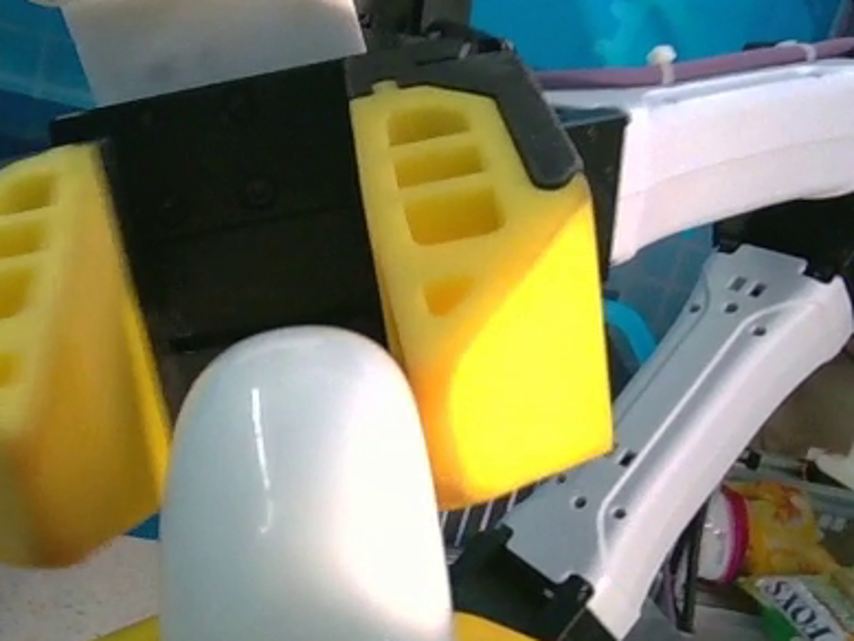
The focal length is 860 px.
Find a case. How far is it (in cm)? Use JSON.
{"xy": [310, 576], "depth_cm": 5.3}
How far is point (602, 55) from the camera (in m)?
0.653
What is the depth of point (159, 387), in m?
0.147
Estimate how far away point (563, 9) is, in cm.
64.0
